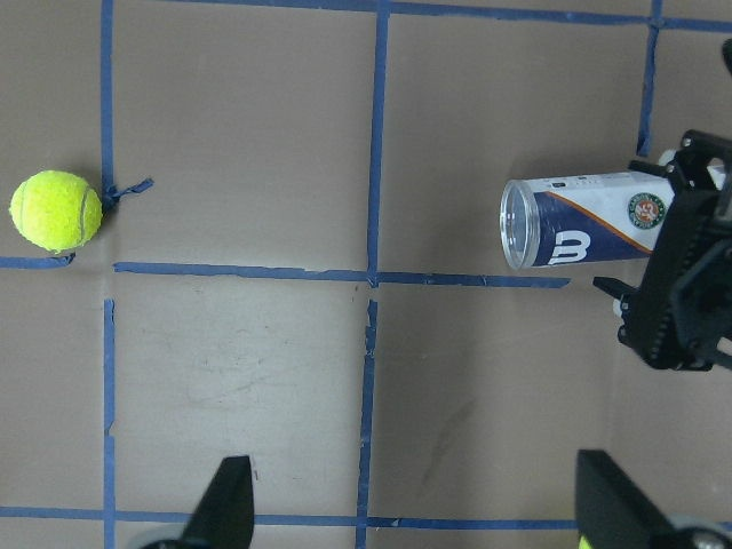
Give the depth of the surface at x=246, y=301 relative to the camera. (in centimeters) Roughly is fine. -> Roughly 49 cm from the viewpoint.
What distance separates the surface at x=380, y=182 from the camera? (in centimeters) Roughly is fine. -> Roughly 49 cm.
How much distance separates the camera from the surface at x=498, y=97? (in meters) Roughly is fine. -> Somewhere near 0.48 m.
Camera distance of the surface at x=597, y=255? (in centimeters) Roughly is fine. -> Estimated at 43 cm.
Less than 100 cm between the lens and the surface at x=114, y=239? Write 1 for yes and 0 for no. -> 1
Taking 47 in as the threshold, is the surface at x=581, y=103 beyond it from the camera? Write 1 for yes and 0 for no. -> 0
